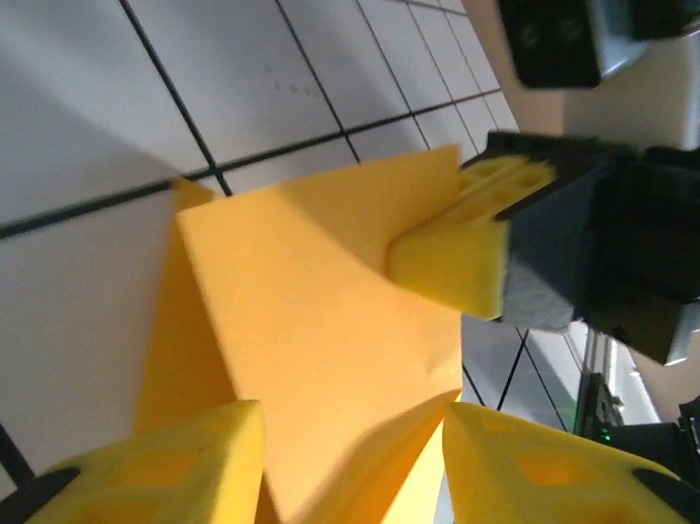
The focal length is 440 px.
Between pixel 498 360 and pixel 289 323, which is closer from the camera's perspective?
pixel 289 323

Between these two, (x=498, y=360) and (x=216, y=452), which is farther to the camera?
(x=498, y=360)

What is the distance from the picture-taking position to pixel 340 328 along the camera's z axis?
0.129m

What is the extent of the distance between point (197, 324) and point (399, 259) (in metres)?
0.071

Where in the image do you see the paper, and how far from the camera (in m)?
(313, 318), 0.121 m

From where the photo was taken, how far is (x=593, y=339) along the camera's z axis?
51.8cm

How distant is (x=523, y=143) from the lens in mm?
182

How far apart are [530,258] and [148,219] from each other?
0.124 m

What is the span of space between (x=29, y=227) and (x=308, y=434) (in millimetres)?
95

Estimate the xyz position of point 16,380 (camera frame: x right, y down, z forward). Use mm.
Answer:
(-82, 29, 106)

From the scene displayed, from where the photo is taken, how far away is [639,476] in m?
0.062

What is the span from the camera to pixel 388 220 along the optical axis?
138 millimetres

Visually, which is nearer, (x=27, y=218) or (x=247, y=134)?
(x=27, y=218)

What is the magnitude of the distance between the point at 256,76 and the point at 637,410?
0.618m

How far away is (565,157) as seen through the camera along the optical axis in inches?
6.03

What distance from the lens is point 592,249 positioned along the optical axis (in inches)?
6.02

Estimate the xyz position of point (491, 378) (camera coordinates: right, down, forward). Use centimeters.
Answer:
(9.5, 7.8, 29.3)

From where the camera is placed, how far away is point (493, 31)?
577 mm
